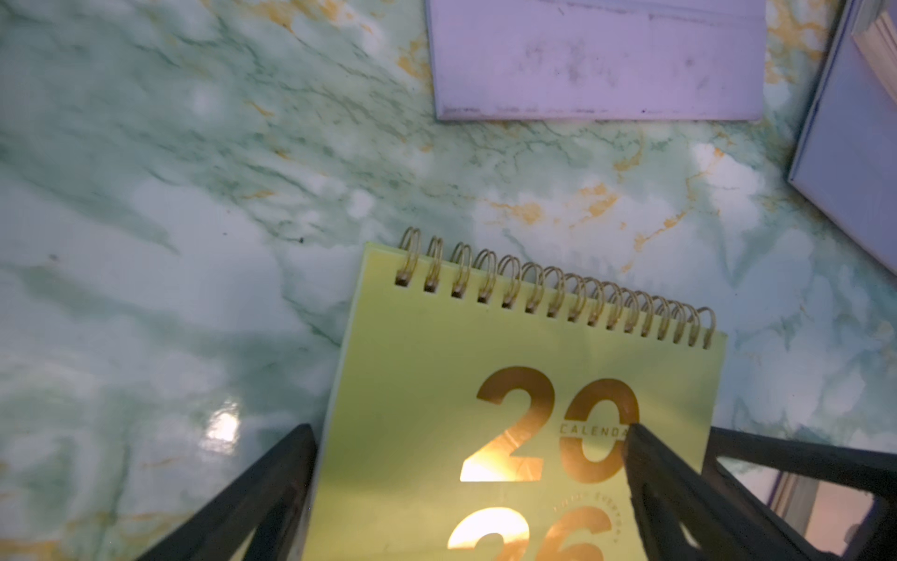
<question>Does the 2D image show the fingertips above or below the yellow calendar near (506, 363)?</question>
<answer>In the 2D image, the fingertips are below the yellow calendar near (506, 363).</answer>
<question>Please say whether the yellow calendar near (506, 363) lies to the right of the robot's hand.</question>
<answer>yes</answer>
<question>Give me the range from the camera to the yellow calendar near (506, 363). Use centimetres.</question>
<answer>Roughly 10.8cm from the viewpoint.</answer>
